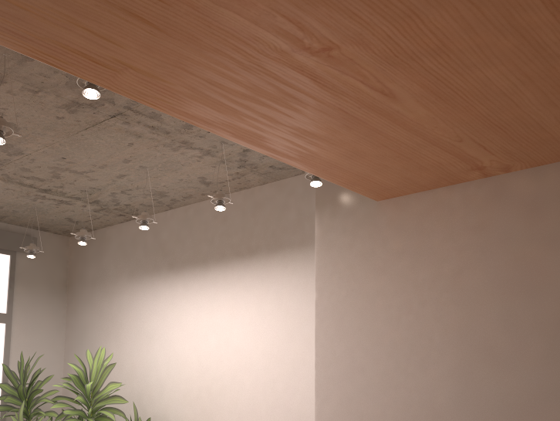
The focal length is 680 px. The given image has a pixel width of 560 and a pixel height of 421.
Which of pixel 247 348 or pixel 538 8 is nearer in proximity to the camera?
pixel 538 8

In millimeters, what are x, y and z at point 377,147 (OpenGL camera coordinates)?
(445, 283, -3161)

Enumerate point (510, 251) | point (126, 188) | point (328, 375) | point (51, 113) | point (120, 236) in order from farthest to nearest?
point (120, 236), point (126, 188), point (51, 113), point (328, 375), point (510, 251)

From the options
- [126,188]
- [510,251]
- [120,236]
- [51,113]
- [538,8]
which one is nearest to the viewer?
[538,8]

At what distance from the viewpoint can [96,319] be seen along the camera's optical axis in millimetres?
6833

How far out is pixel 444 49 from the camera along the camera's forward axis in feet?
7.65

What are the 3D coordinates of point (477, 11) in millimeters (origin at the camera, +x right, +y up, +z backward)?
(590, 583, -2119)

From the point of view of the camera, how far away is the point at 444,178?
3.57 meters

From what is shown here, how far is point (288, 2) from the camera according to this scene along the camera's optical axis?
2094 millimetres

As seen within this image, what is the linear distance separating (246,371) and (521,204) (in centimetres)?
277

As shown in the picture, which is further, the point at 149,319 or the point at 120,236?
the point at 120,236

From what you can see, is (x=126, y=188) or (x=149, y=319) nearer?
(x=126, y=188)

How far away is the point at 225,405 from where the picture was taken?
17.7 ft

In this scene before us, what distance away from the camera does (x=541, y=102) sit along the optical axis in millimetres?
2689

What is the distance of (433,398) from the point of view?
3434mm

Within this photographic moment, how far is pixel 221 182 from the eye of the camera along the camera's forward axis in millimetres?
5609

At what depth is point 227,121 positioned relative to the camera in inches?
115

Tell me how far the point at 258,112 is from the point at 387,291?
4.73 ft

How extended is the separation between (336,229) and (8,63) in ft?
6.58

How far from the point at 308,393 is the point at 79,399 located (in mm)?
1900

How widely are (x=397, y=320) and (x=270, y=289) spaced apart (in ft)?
5.92

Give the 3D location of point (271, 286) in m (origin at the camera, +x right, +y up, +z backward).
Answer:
(-0.07, -0.59, -5.35)

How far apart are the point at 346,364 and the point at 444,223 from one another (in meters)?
0.97
